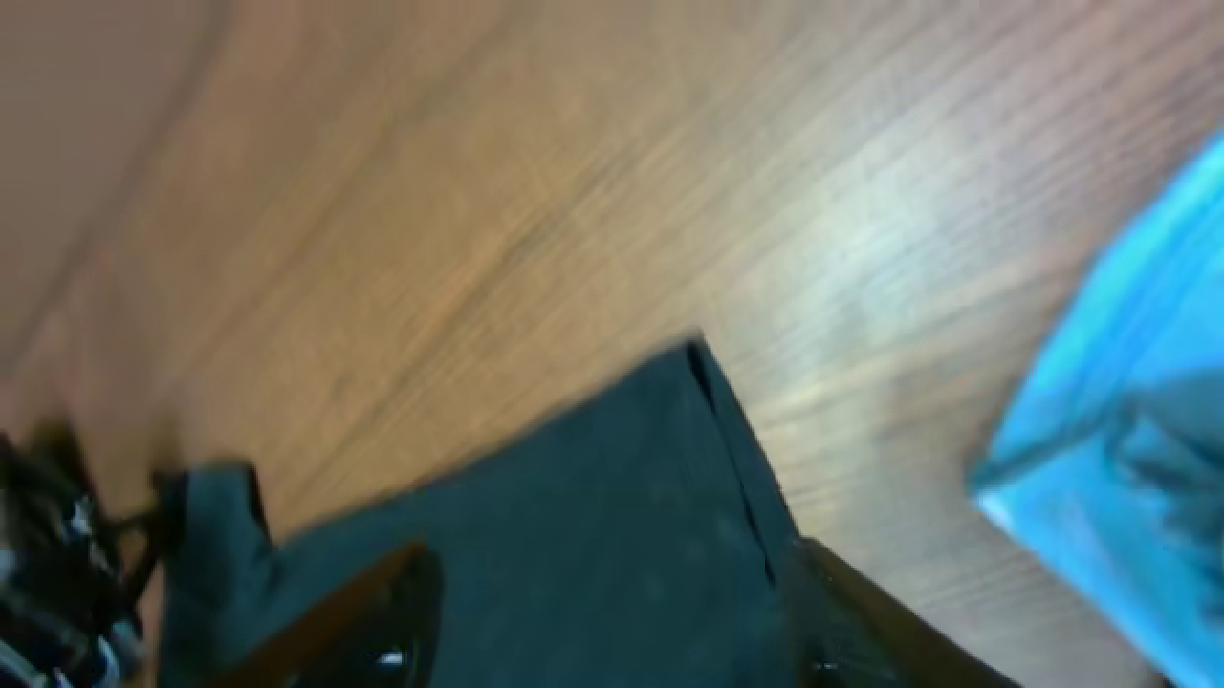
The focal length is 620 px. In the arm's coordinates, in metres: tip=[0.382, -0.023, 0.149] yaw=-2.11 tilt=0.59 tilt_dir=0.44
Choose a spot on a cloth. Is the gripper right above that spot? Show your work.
Cloth: at (1098, 474)
Going straight down, the gripper lands at: (813, 395)
Error right in the picture ≈ 0.085 m
Error up in the picture ≈ -0.013 m
Picture right, in the arm's axes = (cos(yaw), sin(yaw)) = (cos(-2.11), sin(-2.11)) = (-0.513, -0.858)
Picture up, in the arm's axes = (-sin(yaw), cos(yaw)) = (0.858, -0.513)
Move = error right * picture right + error up * picture up = 0.085 * (-0.513, -0.858) + (-0.013) * (0.858, -0.513) = (-0.055, -0.066) m
New position = tip + move = (0.382, -0.023) + (-0.055, -0.066) = (0.327, -0.089) m
Distance to move = sqrt((-0.055)^2 + (-0.066)^2) = 0.086 m
Lined up (within 0.02 m)? 0.086 >= 0.02, so no
